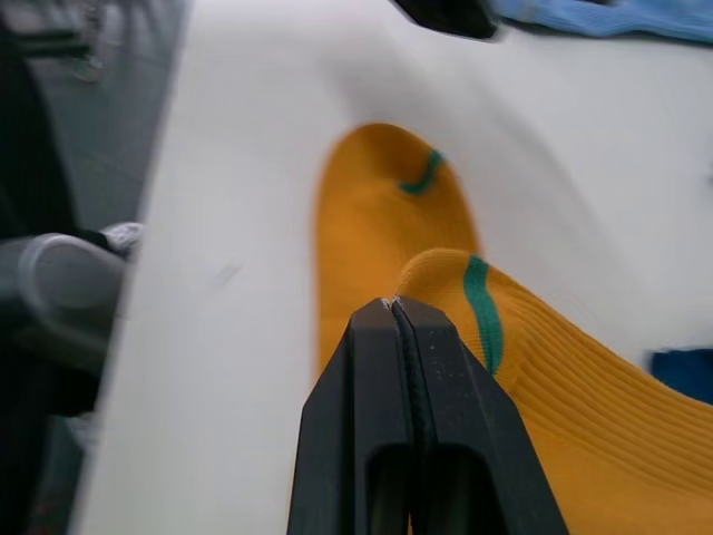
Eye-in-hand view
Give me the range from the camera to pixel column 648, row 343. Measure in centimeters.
Roughly 17.8 cm from the viewpoint.
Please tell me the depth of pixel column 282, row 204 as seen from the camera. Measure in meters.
That's 0.220 m.
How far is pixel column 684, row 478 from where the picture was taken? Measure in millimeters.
Around 131 mm.
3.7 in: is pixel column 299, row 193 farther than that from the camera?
yes
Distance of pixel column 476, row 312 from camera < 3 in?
no
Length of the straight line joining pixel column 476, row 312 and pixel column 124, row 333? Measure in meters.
Just about 0.142 m.
